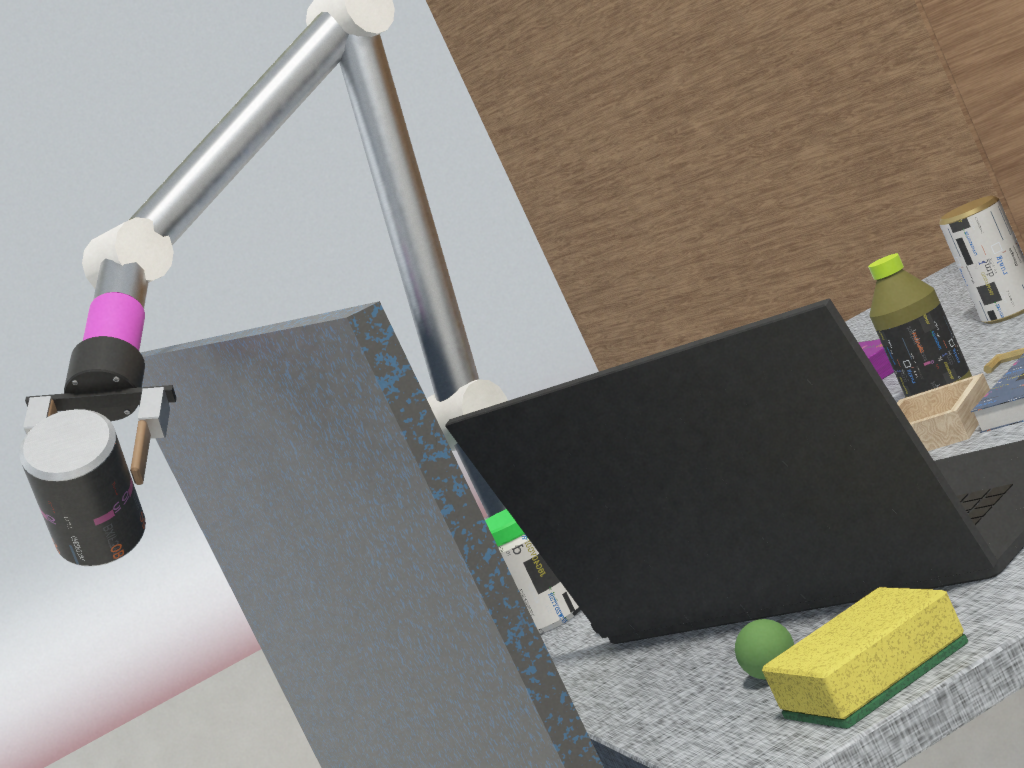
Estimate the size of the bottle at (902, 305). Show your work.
True size ≈ 13.0 cm
Opposite edges: (882, 258), (938, 386)
Size in pixels = sqrt((938 - 882)^2 + (386 - 258)^2) = 140 px
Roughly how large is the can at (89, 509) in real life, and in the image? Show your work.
True size ≈ 12.6 cm
Opposite edges: (56, 413), (108, 562)
Size in pixels = sqrt((108 - 56)^2 + (562 - 413)^2) = 158 px
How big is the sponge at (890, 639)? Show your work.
True size ≈ 12.4 cm
Opposite edges: (782, 713), (949, 599)
Size in pixels = sqrt((949 - 782)^2 + (713 - 599)^2) = 202 px
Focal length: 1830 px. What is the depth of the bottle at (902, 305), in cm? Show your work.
Depth = focal length * true size / size in pixels = 1830 * 13.0 / 140 = 169.9 cm
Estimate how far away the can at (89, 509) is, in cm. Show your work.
Depth = focal length * true size / size in pixels = 1830 * 12.6 / 158 = 145.9 cm
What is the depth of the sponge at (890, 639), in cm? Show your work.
Depth = focal length * true size / size in pixels = 1830 * 12.4 / 202 = 112.3 cm
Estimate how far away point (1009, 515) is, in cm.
128.2
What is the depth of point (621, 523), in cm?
136.0
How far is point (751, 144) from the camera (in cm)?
561.9
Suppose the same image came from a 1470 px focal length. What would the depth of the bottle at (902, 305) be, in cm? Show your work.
Depth = focal length * true size / size in pixels = 1470 * 13.0 / 140 = 136.5 cm
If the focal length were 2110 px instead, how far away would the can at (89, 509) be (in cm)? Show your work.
Depth = focal length * true size / size in pixels = 2110 * 12.6 / 158 = 168.3 cm
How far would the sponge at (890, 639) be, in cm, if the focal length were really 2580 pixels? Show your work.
Depth = focal length * true size / size in pixels = 2580 * 12.4 / 202 = 158.4 cm
